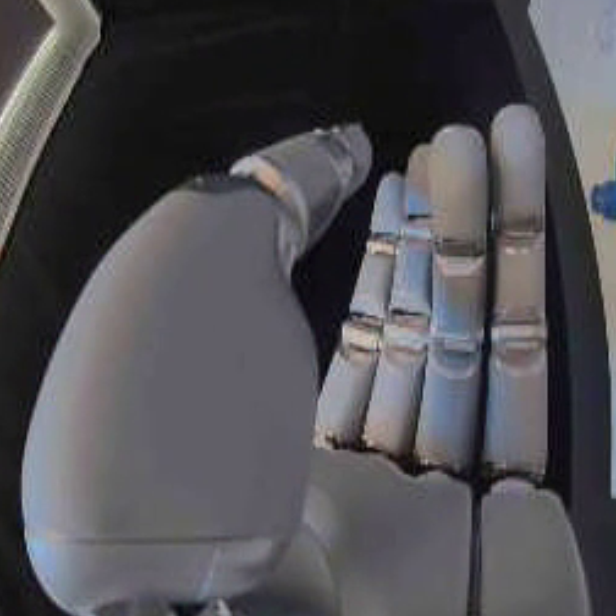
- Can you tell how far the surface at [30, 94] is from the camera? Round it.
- 108 centimetres.
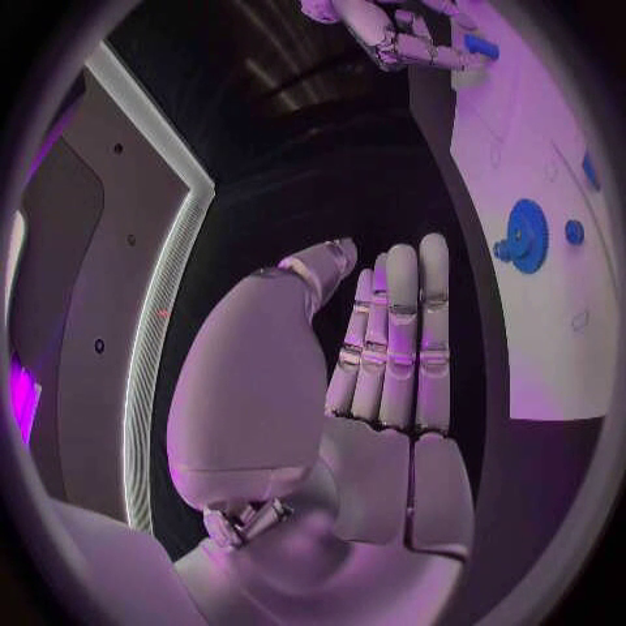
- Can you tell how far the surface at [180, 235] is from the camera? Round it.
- 126 centimetres.
